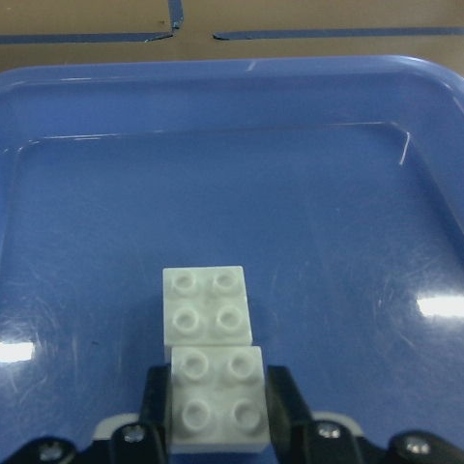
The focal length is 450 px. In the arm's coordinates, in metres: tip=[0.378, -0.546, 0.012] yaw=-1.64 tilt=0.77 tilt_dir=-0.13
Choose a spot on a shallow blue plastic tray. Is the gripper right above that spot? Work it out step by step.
Shallow blue plastic tray: at (334, 176)
Where the gripper would land: (218, 393)
Gap right in the image ≈ 0.068 m
Gap up in the image ≈ 0.114 m
Image right, in the arm's axes = (cos(yaw), sin(yaw)) = (cos(-1.64), sin(-1.64)) = (-0.069, -0.998)
Image up, in the arm's axes = (-sin(yaw), cos(yaw)) = (0.998, -0.069)
Move = gap right × image right + gap up × image up = 0.068 × (-0.069, -0.998) + 0.114 × (0.998, -0.069) = (0.109, -0.076) m
New position = tip + move = (0.378, -0.546) + (0.109, -0.076) = (0.487, -0.622) m
Length of the move = √(0.109² + (-0.076)²) = 0.133 m
Lined up (within 0.02 m)? 0.133 ≥ 0.02, so no
